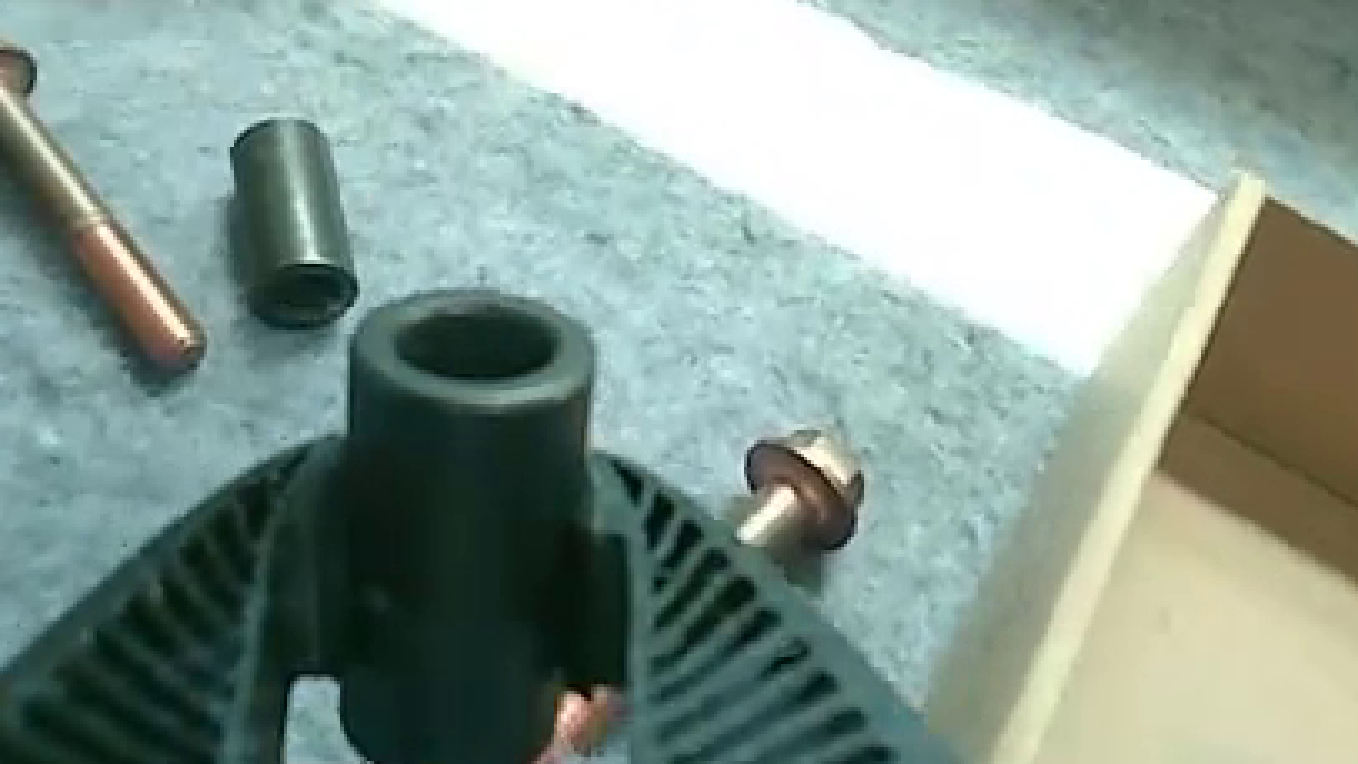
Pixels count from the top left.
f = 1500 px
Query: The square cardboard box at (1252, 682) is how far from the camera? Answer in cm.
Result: 24.0 cm, roughly.
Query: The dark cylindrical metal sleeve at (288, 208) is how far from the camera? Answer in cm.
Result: 24.9 cm, roughly.
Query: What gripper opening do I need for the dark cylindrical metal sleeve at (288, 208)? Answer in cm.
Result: Just about 1.9 cm.
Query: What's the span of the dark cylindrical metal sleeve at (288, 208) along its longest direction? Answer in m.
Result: I'd guess 0.037 m.
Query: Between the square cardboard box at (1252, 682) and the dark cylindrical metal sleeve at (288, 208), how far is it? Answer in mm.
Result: Straight line: 172 mm.
